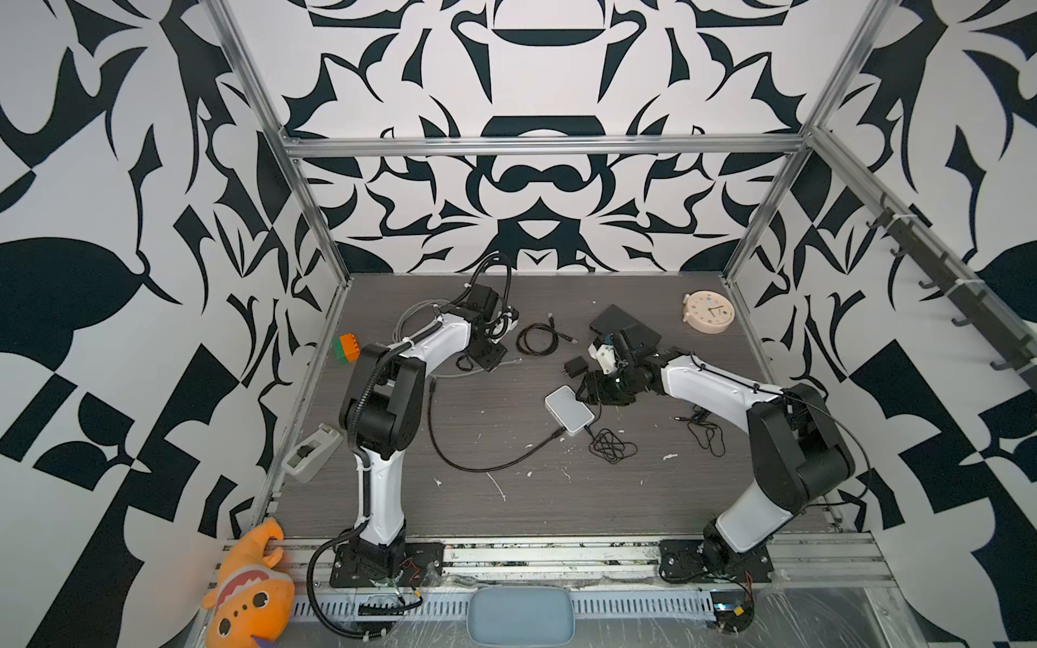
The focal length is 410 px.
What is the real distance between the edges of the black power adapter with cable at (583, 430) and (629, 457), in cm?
11.1
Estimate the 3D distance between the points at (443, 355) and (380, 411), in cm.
15.2
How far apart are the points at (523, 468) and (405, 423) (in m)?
0.41
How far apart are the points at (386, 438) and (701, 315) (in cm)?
90.1
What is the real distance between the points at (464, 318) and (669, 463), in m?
0.55
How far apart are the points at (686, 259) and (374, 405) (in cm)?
105.3
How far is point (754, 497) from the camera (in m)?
0.56
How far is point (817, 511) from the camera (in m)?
0.83
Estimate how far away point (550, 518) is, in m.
0.81
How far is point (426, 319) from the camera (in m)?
1.13
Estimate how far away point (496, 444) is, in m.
0.91
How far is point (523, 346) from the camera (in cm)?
107.4
